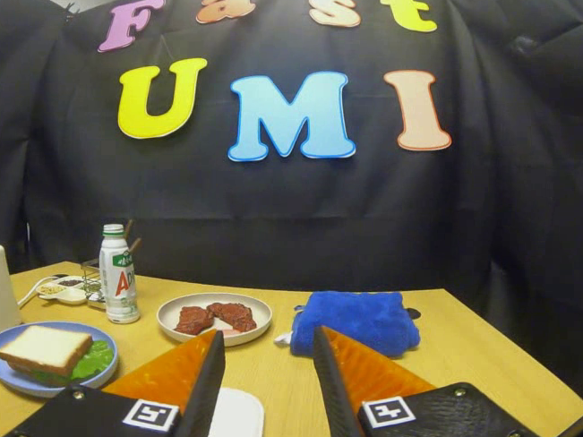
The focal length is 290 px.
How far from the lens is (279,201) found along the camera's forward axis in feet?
2.574

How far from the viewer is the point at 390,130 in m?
0.755

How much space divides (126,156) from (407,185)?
2.763ft

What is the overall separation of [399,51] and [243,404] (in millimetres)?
1042

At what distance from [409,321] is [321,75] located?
75.9cm

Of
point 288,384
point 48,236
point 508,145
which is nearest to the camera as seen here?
point 288,384

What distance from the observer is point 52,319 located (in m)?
0.407

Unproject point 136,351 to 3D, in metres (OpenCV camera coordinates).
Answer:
(-0.241, 0.245, 0.373)

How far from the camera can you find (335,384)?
0.296ft

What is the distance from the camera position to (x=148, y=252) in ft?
2.624

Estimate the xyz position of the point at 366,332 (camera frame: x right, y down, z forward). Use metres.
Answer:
(0.105, 0.176, 0.361)

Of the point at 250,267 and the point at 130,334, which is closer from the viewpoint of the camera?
the point at 130,334

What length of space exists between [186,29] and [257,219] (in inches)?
32.57

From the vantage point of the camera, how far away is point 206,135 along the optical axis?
78.9cm

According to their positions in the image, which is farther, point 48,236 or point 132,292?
point 48,236

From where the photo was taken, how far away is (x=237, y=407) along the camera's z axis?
26.2cm

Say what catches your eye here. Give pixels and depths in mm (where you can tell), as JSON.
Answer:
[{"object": "bench", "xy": [474, 347], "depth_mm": 362}, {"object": "blue plate", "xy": [7, 373]}, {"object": "leafy greens", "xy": [94, 359], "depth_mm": 261}]

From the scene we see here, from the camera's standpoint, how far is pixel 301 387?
1.055 feet
